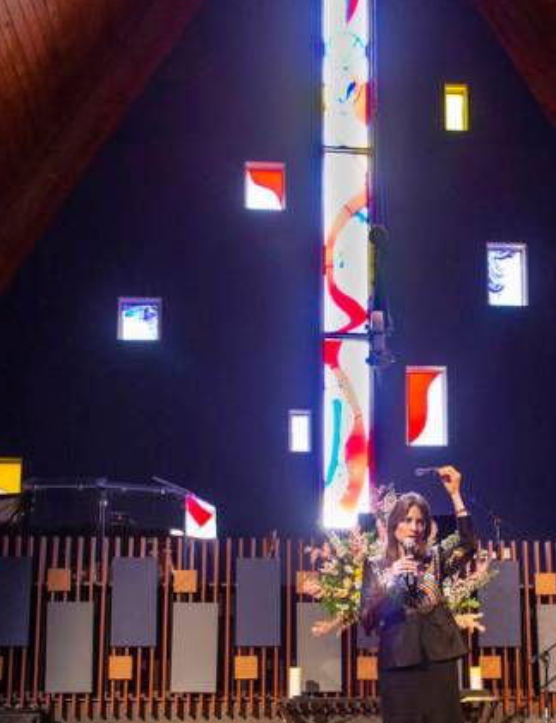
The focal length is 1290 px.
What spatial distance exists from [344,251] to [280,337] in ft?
3.18

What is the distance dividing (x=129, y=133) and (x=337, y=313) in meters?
2.36

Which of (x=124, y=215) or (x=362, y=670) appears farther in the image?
(x=124, y=215)

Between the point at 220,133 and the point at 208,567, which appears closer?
the point at 208,567

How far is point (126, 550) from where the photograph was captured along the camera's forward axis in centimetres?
865

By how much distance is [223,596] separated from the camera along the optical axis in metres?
8.64

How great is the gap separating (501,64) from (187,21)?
282 centimetres

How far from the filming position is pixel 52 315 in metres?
10.9

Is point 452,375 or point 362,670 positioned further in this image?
point 452,375

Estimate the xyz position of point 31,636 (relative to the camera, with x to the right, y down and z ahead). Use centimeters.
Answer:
(-161, 180, 850)

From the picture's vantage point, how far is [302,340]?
11.0 metres

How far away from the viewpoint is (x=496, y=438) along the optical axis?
10.8m

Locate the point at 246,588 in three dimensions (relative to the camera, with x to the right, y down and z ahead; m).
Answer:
(-0.21, 1.50, 8.48)

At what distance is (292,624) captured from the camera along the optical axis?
8.55 meters

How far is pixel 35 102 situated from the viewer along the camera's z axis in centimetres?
1024

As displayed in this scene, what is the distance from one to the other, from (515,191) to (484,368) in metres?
1.66

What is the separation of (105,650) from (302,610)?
132 centimetres

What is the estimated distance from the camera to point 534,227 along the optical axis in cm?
1133

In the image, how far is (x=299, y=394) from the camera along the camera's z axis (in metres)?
10.9

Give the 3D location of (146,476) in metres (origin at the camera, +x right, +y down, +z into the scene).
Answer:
(-1.08, 0.95, 10.64)

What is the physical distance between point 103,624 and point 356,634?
1.67m
